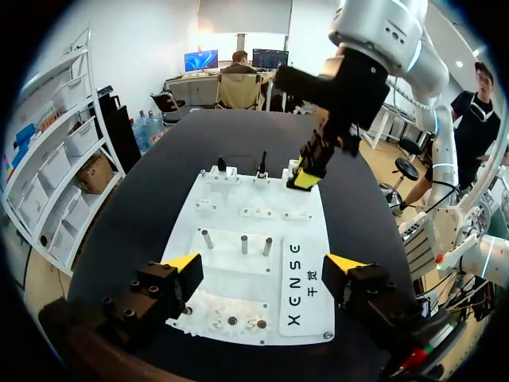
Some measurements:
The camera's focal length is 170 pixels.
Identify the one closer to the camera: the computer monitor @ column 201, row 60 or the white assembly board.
the white assembly board
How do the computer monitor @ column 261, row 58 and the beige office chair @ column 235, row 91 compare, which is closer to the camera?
the beige office chair
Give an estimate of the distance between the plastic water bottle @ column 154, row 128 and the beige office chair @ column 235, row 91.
41.6 in
